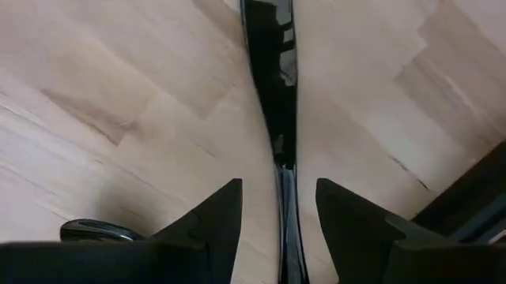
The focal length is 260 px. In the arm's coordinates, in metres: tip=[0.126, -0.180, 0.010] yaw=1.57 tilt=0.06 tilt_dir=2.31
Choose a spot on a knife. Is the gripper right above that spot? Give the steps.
Knife: pixel (272, 79)
Where the gripper would land: (273, 168)
Error right in the picture ≈ -0.002 m
Error up in the picture ≈ 0.043 m
Picture right, in the arm's axes = (cos(yaw), sin(yaw)) = (cos(1.57), sin(1.57)) = (0.001, 1.000)
Picture up, in the arm's axes = (-sin(yaw), cos(yaw)) = (-1.000, 0.001)
Move = error right · picture right + error up · picture up = -0.002 · (0.001, 1.000) + 0.043 · (-1.000, 0.001) = (-0.043, -0.002) m
New position = tip + move = (0.126, -0.180) + (-0.043, -0.002) = (0.083, -0.182) m
Distance to move = √((-0.043)² + (-0.002)²) = 0.043 m
Lined up (within 0.02 m)? 0.043 ≥ 0.02, so no
